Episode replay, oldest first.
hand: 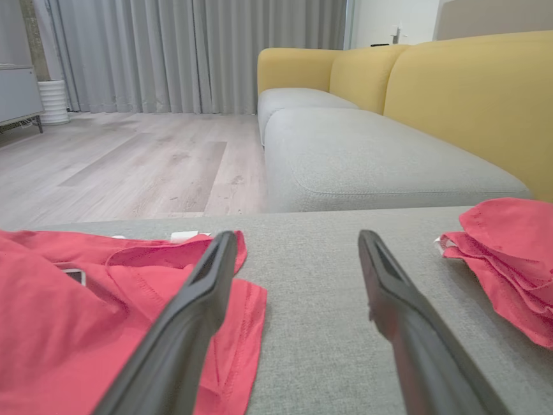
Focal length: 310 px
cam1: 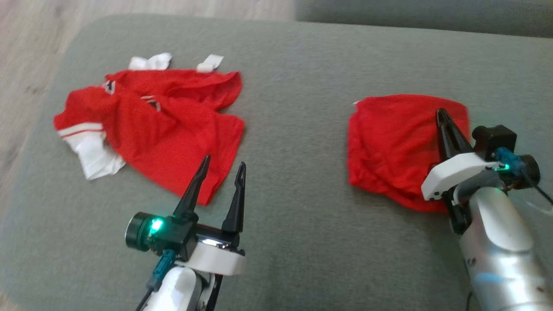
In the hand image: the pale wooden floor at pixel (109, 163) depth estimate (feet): 6.0
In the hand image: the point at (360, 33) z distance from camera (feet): 9.2
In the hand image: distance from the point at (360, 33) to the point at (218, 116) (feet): 5.2
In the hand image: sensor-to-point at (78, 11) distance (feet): 10.1
